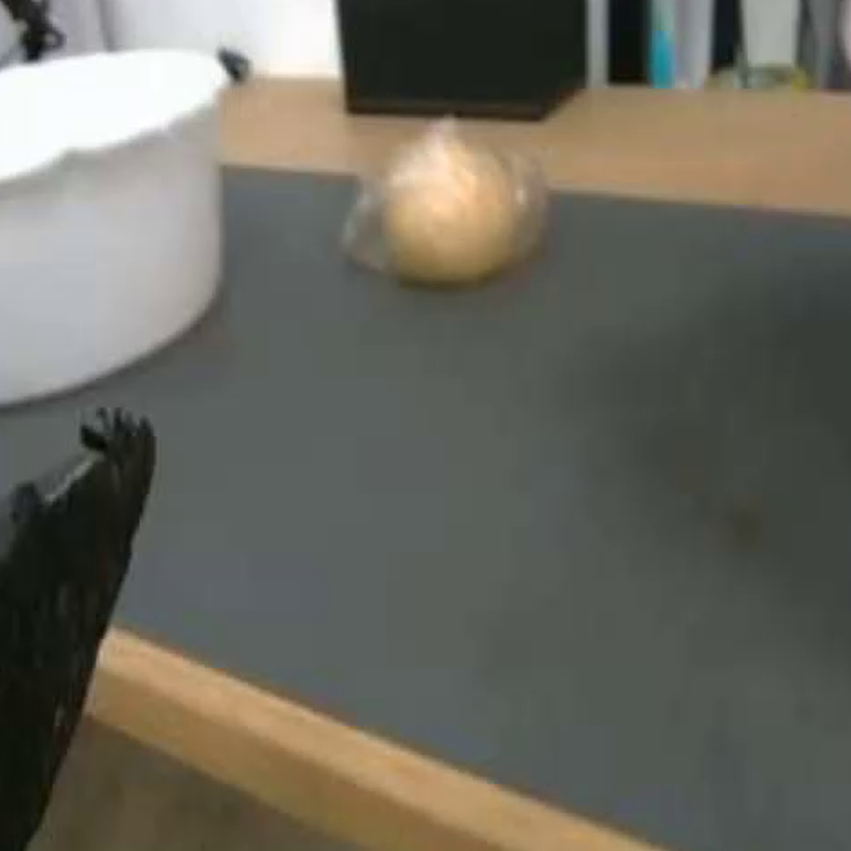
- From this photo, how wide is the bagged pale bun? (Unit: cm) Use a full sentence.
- The estimated width of the bagged pale bun is 9.4 centimeters.
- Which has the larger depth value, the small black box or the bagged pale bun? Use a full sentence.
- Comparing the small black box with the bagged pale bun, the object at greater depth is the small black box.
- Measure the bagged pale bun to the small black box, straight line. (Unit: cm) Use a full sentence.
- A string stretched from the bagged pale bun to the small black box would measure 30.9 centimeters.
